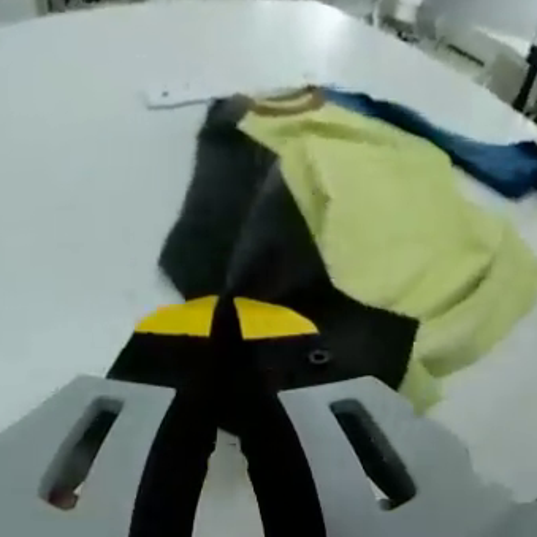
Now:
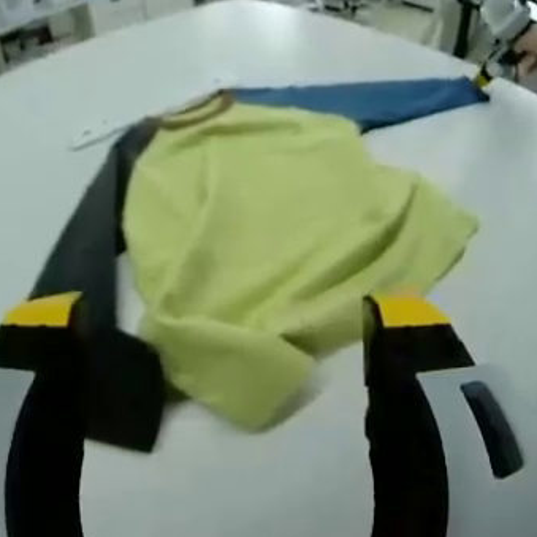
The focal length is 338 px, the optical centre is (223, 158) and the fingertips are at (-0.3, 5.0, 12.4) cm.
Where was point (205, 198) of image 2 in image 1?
[318, 196]
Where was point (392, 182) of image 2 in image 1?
[483, 221]
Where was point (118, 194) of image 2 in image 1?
[219, 169]
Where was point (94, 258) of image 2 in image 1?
[204, 234]
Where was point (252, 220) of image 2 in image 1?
[362, 230]
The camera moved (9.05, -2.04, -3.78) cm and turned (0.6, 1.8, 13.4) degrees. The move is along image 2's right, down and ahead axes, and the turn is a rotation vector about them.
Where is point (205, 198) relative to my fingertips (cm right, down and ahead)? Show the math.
Match in image 1: (318, 196)
Lens distortion: small
With the camera's turn undone = (318, 196) rotated by (-0.6, -1.8, -13.4) degrees = (313, 178)
Parallax in x = 313 - 205 = 108 px
Pixels from centre = 313 - 223 = 90 px
Depth = (focal length * move right - pixels from centre * move ahead) / parallax = (338 * 9.05 - 90 * (-3.78)) / 108 = (3058.9 - (-340.2)) / 108 = 3399.1 / 108 = 31.5 cm
Right of the camera = (x - centre x) * depth / focal length = (205 - 223) * 31.5 / 338 = -1.7 cm
Down from the camera = (y - centre y) * depth / focal length = (198 - 158) * 31.5 / 338 = 3.7 cm
From the fingertips = (right, down, depth) - fingertips = (-1.7, 3.7, 31.5) - (-0.3, 5.0, 12.4) = (-1.4, -1.3, 19.1) cm
Between the fingers? no
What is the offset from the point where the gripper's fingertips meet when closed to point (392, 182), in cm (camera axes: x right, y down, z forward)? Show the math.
Match in image 1: (483, 221)
Lens distortion: too large to triangulate
Depth by eye ≈ 31.5 cm
Right of the camera ≈ 17.3 cm
Down from the camera ≈ 2.5 cm
From the fingertips = (right, down, depth) - fingertips = (17.3, 2.5, 31.5) - (-0.3, 5.0, 12.4) = (17.6, -2.5, 19.1) cm
Between the fingers? no
